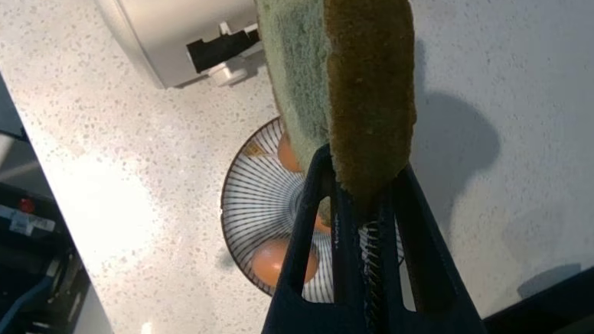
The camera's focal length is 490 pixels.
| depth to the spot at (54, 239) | 98.6 cm |
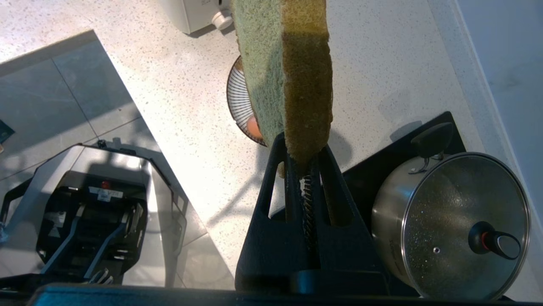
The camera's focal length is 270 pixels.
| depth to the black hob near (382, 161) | 52.5 cm |
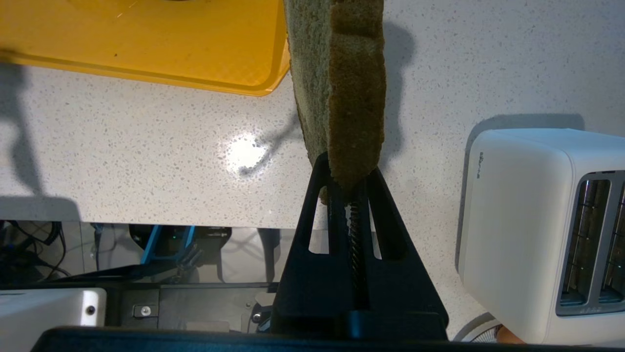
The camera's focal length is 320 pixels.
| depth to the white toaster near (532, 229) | 31.2 cm |
